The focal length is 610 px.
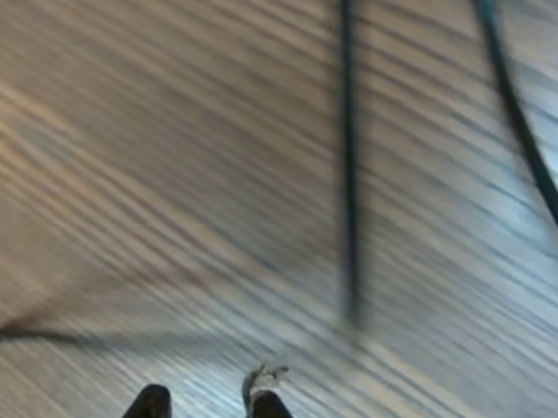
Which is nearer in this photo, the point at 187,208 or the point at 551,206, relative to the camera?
the point at 551,206

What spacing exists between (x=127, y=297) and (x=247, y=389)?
61 mm

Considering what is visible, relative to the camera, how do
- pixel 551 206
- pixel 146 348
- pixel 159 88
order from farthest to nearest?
pixel 146 348, pixel 159 88, pixel 551 206

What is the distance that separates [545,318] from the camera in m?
0.211

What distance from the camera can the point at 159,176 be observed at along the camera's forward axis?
0.235 m

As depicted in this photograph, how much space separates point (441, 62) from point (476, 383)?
11.1cm

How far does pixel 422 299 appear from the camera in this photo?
220 millimetres

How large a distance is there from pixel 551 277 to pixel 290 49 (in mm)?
116

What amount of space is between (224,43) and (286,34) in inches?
0.91

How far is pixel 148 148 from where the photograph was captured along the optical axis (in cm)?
23.4

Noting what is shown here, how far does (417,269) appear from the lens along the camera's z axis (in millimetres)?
218

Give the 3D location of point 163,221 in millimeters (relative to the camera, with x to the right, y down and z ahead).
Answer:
(-46, 5, 238)

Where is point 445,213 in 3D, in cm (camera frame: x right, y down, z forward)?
(5.6, 0.2, 21.3)

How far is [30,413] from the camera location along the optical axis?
0.890 feet

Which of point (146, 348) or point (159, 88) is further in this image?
point (146, 348)

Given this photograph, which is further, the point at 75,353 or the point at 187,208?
the point at 75,353

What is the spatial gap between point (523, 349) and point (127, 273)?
15.0cm

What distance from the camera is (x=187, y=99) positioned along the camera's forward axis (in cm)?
22.8

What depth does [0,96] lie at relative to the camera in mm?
247

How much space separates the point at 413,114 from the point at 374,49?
26mm

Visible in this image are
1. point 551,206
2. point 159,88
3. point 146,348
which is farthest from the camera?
point 146,348

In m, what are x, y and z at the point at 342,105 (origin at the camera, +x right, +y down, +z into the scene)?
(0.021, -0.036, 0.215)

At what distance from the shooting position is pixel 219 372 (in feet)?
0.800
